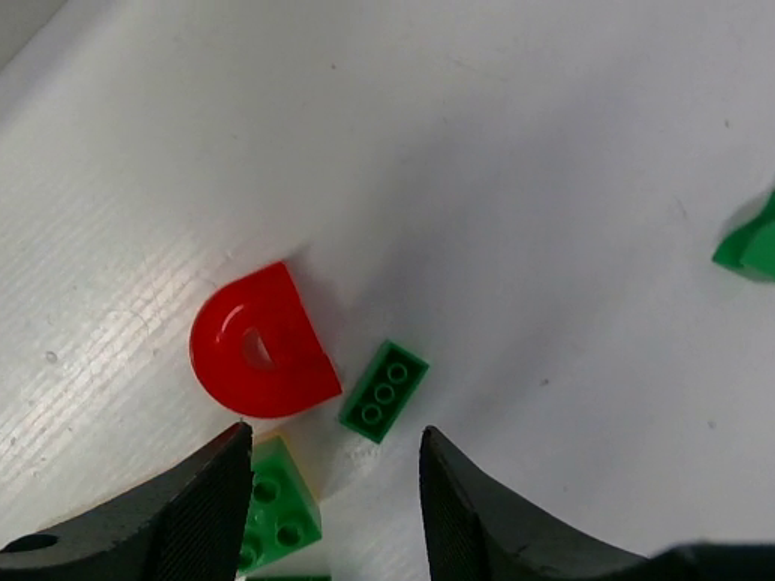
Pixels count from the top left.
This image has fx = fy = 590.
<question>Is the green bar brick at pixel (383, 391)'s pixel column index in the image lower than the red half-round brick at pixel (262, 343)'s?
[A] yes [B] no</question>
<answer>B</answer>
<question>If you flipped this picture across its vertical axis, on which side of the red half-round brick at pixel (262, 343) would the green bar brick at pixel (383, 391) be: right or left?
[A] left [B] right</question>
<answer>A</answer>
